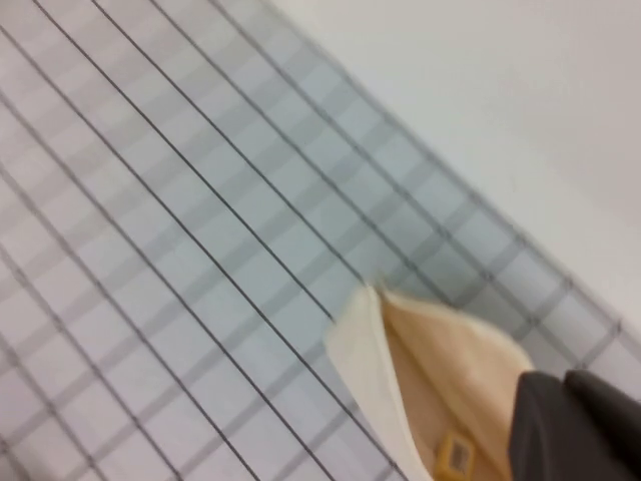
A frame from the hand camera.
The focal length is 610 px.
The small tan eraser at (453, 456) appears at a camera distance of 42 centimeters.
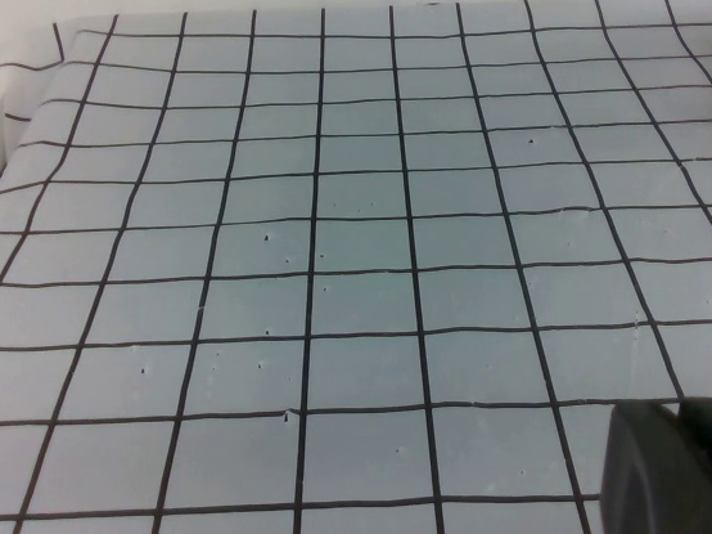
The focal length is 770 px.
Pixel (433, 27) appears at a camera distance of 65 centimeters.
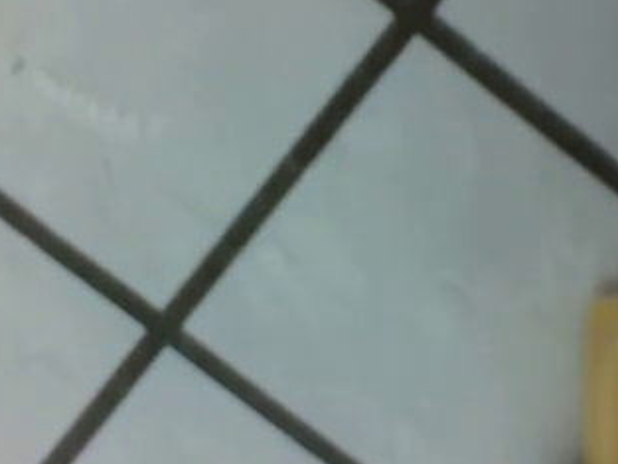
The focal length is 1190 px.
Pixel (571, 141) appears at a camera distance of 11 centimeters.
